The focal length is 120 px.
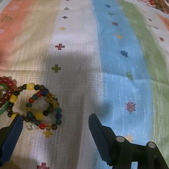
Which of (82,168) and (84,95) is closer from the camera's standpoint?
(82,168)

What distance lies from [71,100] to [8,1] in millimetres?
474

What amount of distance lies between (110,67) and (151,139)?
0.526ft

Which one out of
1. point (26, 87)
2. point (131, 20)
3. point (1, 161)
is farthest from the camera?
point (131, 20)

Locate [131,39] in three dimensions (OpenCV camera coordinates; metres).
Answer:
(0.128, -0.114, 0.271)

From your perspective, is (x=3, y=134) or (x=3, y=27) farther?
(x=3, y=27)

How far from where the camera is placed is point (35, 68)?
0.20m

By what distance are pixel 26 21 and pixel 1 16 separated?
0.12 meters

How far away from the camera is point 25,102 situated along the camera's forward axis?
17.4cm

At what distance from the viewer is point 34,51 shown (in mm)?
218

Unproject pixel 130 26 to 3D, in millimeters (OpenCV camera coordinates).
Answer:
(147, -170, 301)

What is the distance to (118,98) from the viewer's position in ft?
0.64

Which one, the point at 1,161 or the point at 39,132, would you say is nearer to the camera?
the point at 1,161

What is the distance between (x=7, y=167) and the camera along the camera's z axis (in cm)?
12.1

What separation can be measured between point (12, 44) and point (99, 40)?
0.20 m

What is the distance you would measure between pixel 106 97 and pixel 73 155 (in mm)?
105

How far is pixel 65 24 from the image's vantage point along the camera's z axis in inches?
10.29

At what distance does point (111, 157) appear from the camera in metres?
0.07

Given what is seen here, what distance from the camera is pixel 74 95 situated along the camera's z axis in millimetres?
187

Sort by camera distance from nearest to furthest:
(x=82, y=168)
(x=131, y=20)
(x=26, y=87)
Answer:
1. (x=82, y=168)
2. (x=26, y=87)
3. (x=131, y=20)

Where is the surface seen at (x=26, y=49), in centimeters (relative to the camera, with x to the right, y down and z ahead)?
(-11.8, -7.5, 21.8)

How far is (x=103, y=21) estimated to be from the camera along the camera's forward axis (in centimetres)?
28.7

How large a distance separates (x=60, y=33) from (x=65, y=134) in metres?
0.21
